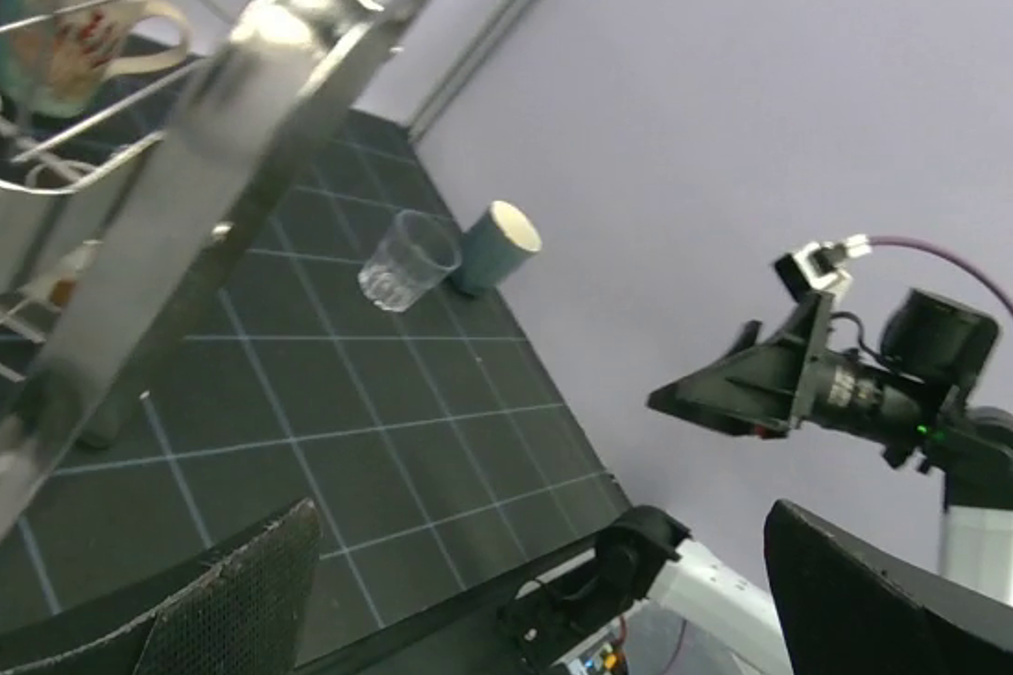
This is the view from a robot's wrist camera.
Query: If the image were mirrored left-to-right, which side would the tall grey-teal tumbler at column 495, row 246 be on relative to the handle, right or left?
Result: left
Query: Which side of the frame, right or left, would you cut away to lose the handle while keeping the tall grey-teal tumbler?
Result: left
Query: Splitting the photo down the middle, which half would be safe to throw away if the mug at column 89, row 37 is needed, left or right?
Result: right
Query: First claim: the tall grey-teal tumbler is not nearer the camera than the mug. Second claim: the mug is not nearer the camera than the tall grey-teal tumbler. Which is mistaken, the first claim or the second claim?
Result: the second claim
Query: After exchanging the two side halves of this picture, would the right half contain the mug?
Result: yes
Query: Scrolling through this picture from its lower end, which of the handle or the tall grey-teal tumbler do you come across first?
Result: the tall grey-teal tumbler
